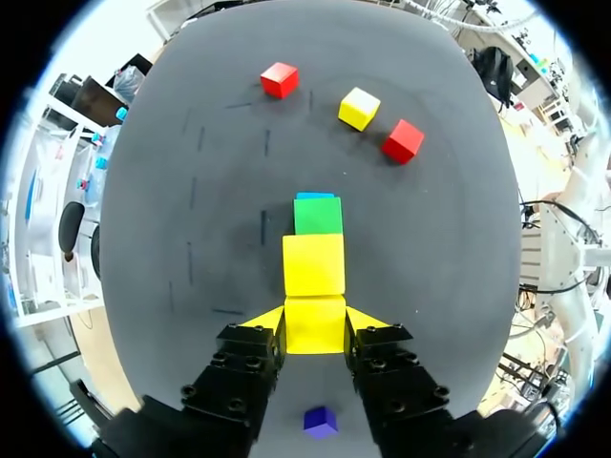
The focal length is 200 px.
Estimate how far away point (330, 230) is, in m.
0.13
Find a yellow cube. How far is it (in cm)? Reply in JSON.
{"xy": [359, 105], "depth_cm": 16.2}
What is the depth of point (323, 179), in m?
0.19
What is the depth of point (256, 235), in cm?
18.6
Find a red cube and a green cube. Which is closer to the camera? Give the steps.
Red cube: at (281, 78), depth ≈ 16.5 cm
Green cube: at (317, 215), depth ≈ 12.8 cm
Depths: 12.8 < 16.5
Closer: green cube
